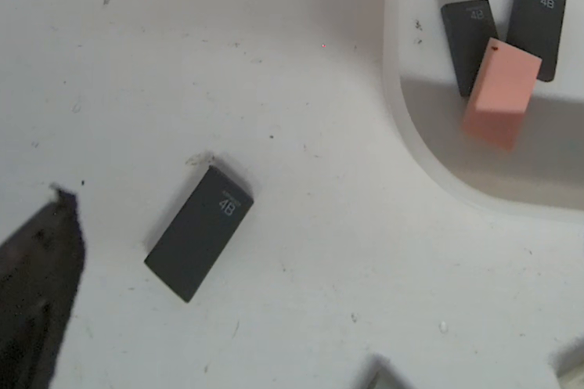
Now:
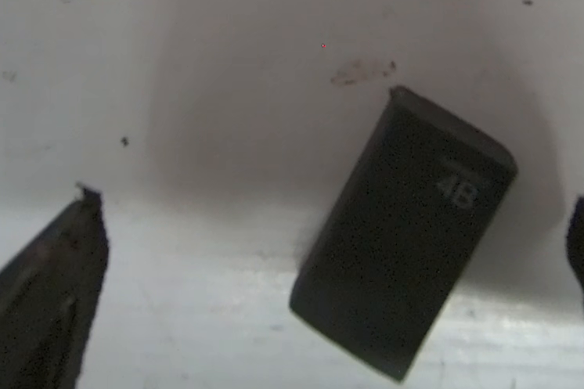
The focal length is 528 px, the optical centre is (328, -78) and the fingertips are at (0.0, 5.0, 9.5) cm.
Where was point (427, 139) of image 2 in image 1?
[218, 182]
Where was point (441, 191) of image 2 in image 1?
[220, 207]
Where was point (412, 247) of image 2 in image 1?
[204, 235]
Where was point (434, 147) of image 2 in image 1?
[220, 186]
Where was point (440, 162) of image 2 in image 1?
[222, 193]
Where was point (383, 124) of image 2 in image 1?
[202, 179]
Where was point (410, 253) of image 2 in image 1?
[203, 238]
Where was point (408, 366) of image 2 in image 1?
[193, 294]
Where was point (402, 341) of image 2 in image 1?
[193, 282]
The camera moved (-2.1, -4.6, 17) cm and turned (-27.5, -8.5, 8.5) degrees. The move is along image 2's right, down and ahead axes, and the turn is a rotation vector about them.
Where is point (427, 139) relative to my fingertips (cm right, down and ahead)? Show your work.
Match in image 1: (218, 182)
Lens distortion: small, but non-square pixels can throw off triangulation
Estimated depth ≈ 9.6 cm
Right of the camera ≈ 1.8 cm
Down from the camera ≈ 3.7 cm
From the fingertips = (right, down, depth) − fingertips = (1.8, 3.7, 9.6) − (0.0, 5.0, 9.5) = (1.8, -1.3, 0.1) cm
Between the fingers? maybe
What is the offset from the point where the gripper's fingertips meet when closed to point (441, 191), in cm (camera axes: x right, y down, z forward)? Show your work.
Match in image 1: (220, 207)
Lens distortion: small
Corrected for the turn = (220, 207) rotated by (27.5, 8.5, -8.5) degrees = (329, -66)
Disparity in y = -66 − 191 = -257 px
Pixels from centre = -66 − (-78) = 12 px
Depth = (focal length × move down − pixels from centre × move ahead) / disparity = (528 × (-4.6) − 12 × 17) / (-257) = (-2428.8 − 204) / (-257) = -2632.8 / (-257) = 10.2 cm
Right of the camera ≈ 2.2 cm
Down from the camera ≈ 4.9 cm
From the fingertips = (right, down, depth) − fingertips = (2.2, 4.9, 10.2) − (0.0, 5.0, 9.5) = (2.2, -0.1, 0.7) cm
Between the fingers? maybe
